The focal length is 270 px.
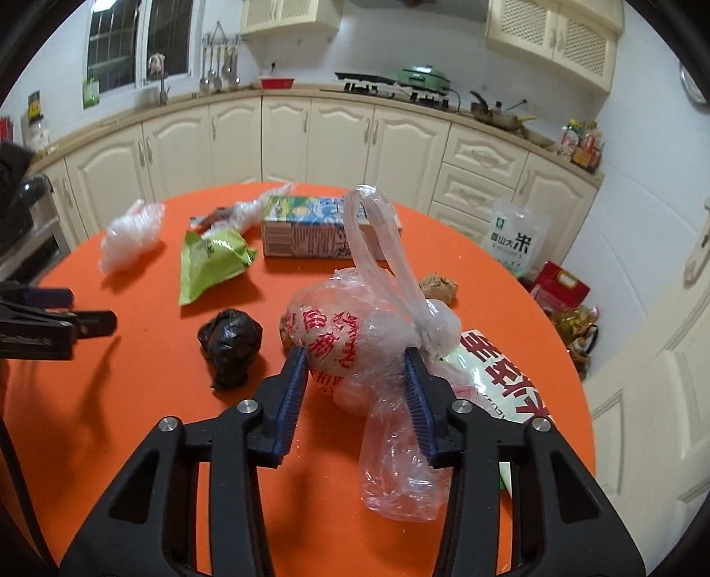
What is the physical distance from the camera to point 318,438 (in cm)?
11.6

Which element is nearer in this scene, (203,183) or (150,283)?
(150,283)

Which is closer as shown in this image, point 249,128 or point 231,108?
point 231,108

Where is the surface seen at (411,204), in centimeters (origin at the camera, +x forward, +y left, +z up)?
(140.1, -31.4, 44.0)

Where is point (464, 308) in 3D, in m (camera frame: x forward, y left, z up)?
(0.192, -0.083, -0.016)

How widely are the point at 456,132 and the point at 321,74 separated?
128.0cm

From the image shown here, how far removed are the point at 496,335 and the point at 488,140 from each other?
120.8cm

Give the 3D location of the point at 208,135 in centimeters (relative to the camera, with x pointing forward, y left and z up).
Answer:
(121.1, 81.0, 85.4)

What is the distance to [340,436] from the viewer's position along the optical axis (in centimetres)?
11.8

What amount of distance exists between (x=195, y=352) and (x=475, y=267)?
23.5cm

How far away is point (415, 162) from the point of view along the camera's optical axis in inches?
49.18

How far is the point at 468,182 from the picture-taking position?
1.173m

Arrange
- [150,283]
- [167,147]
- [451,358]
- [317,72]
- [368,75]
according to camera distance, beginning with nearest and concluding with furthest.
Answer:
[451,358] < [150,283] < [167,147] < [368,75] < [317,72]

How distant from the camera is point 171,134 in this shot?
1.008 m

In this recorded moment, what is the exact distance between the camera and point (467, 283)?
0.704 ft

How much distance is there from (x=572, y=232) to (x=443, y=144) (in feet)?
2.551

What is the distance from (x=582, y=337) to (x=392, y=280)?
93.4cm

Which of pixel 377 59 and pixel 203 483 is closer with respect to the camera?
pixel 203 483

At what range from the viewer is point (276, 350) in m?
0.150

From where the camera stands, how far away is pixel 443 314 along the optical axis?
124mm

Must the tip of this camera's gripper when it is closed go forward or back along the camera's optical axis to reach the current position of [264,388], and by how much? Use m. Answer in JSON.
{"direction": "back", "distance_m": 0.043}

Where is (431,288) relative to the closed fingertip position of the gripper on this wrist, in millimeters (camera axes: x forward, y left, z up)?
(56, -54, 36)

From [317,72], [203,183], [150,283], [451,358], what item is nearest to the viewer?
[451,358]

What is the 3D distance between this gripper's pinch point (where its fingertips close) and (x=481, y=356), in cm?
8.3

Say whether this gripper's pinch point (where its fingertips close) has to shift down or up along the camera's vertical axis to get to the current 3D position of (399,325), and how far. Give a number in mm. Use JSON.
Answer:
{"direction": "up", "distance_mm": 20}

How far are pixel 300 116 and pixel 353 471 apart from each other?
66.62 inches

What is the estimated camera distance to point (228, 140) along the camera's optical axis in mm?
1355
